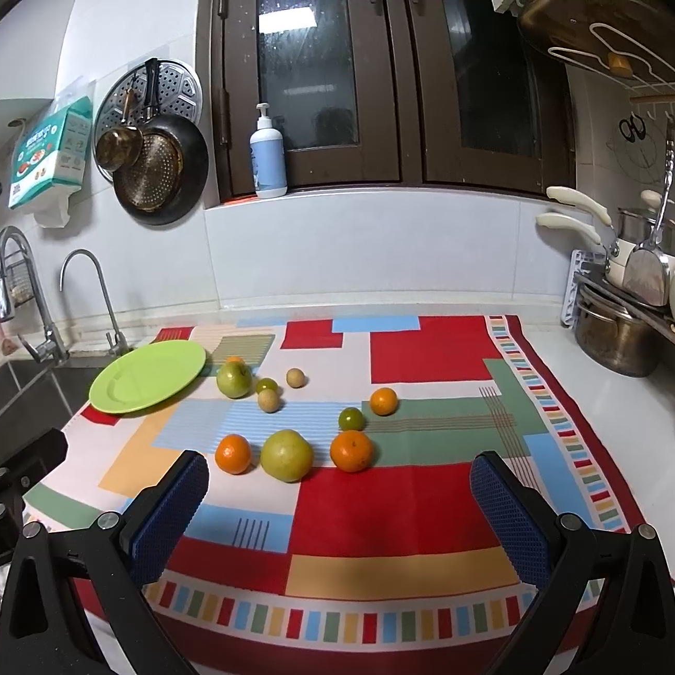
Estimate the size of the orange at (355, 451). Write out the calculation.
Real span ≈ 4.0 cm
Edges: (329, 451), (372, 451)
Span in pixels = 372 − 329 = 43 px
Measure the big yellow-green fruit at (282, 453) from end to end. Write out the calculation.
Real span ≈ 4.9 cm
Edges: (267, 438), (305, 475)
Span in pixels = √((305 − 267)² + (475 − 438)²) = 53 px
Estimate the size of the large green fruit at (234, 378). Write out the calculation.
Real span ≈ 5.0 cm
Edges: (234, 361), (234, 398)
Span in pixels = 398 − 361 = 37 px
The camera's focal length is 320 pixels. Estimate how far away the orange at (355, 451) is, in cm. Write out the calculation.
Depth = focal length × real span ÷ span in pixels = 320 × 4.0 ÷ 43 = 29.8 cm
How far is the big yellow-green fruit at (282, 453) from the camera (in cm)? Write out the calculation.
Depth = focal length × real span ÷ span in pixels = 320 × 4.9 ÷ 53 = 29.6 cm
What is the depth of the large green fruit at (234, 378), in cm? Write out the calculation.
Depth = focal length × real span ÷ span in pixels = 320 × 5.0 ÷ 37 = 43.2 cm
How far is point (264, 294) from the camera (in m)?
0.605
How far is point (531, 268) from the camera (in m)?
0.532
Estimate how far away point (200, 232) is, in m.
0.544
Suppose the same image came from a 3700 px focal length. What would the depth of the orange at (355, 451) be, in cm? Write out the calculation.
Depth = focal length × real span ÷ span in pixels = 3700 × 4.0 ÷ 43 = 344.2 cm
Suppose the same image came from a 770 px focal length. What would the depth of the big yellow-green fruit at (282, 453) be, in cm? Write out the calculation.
Depth = focal length × real span ÷ span in pixels = 770 × 4.9 ÷ 53 = 71.2 cm
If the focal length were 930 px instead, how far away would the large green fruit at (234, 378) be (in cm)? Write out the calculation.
Depth = focal length × real span ÷ span in pixels = 930 × 5.0 ÷ 37 = 125.7 cm
